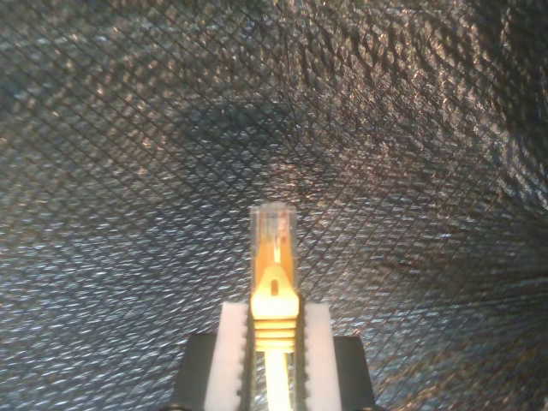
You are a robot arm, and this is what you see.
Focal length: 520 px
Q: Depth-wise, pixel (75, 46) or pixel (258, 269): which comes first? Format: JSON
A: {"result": "pixel (258, 269)"}
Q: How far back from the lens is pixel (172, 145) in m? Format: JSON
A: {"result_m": 0.363}
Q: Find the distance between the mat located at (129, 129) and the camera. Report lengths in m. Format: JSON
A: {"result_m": 0.361}
